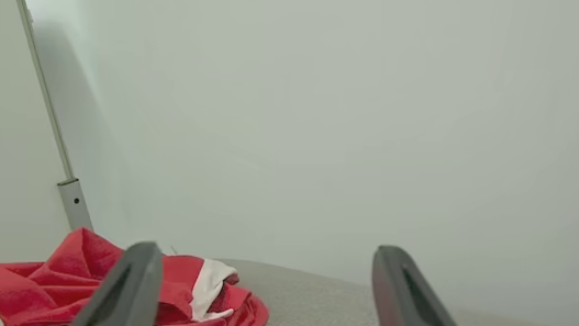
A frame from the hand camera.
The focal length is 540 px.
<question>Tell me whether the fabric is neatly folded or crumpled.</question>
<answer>The fabric is crumpled.</answer>
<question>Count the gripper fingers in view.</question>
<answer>There are two gripper fingers in view.</answer>
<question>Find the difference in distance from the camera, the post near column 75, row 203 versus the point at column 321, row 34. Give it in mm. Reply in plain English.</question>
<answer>About 379mm.</answer>
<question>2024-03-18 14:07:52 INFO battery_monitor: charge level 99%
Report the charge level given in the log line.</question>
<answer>The charge level is 99%.</answer>
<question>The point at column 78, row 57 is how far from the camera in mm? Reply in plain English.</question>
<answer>Estimated at 1177mm.</answer>
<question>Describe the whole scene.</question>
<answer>A crumpled red cloth with a white section lies on a grey surface at the lower left, in front of a plain pale wall. A pale panel with a thin metal edge and a grey metal fitting stands at the far left. Two blurry dark gripper fingers poke up from the bottom of the view.</answer>
